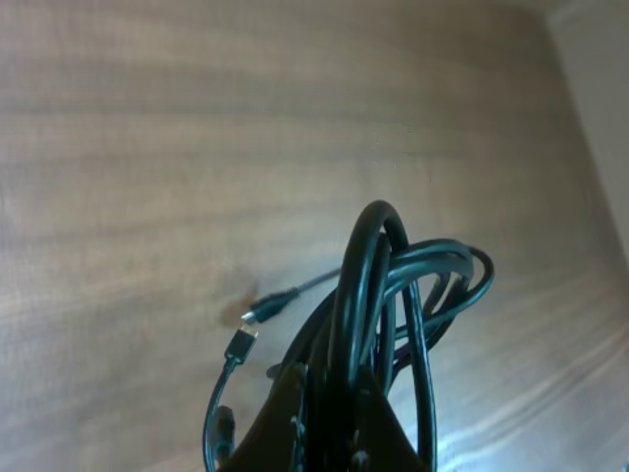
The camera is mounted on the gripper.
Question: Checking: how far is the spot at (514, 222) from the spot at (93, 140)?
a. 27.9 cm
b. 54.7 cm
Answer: b

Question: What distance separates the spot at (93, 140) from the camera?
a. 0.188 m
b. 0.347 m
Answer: b

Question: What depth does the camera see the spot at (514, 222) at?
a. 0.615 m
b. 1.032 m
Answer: a

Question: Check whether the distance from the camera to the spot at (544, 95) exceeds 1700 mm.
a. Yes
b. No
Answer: b

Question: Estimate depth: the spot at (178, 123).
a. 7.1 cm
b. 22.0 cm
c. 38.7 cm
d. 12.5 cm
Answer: c

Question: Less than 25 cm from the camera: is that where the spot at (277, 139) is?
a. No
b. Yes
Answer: a

